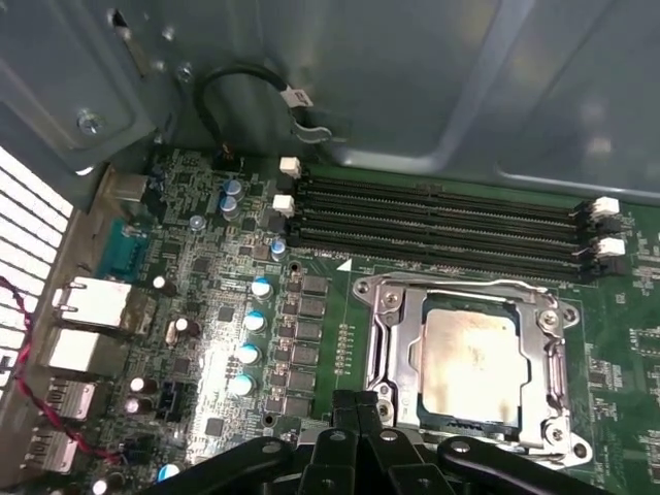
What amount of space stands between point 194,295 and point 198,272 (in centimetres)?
1.1

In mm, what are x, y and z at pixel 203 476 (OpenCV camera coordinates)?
(-27, 49, 89)

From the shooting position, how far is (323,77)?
0.529 ft

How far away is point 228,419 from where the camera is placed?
0.166m

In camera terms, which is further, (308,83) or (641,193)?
(641,193)

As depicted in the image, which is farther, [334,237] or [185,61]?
[334,237]

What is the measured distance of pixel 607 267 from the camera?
0.174 meters

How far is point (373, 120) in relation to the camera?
7.12 inches

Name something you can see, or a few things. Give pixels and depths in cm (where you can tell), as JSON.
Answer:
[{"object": "case wall", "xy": [413, 72], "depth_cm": 15.3}, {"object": "thin wire lever", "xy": [464, 282]}, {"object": "cpu cover", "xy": [404, 356], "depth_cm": 17.0}]

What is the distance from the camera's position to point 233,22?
0.462ft

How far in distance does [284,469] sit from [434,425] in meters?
0.083

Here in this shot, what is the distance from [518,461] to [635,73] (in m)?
0.131

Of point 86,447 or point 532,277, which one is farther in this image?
point 532,277

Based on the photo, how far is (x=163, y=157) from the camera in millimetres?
208

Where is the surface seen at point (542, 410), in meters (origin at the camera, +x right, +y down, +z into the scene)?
(0.087, 0.064, 0.163)

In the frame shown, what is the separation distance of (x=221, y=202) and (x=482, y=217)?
0.125m

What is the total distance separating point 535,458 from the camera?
0.159 m

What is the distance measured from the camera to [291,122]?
0.185 m
